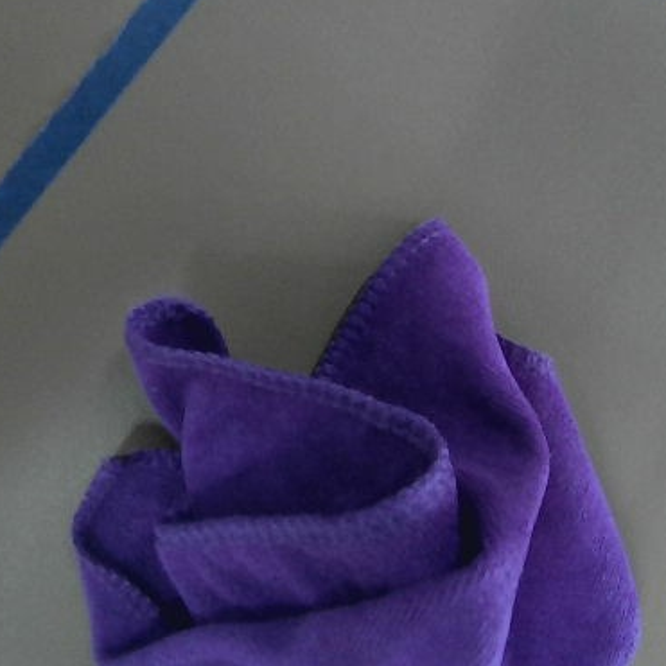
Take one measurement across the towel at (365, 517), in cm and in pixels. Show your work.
Real size ≈ 13.7 cm
Endpoints: (87, 597), (586, 455)
Apparent size = √((586 − 87)² + (597 − 455)²) = 519 px
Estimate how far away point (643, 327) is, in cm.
23.9
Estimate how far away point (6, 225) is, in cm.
21.6
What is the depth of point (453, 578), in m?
0.172
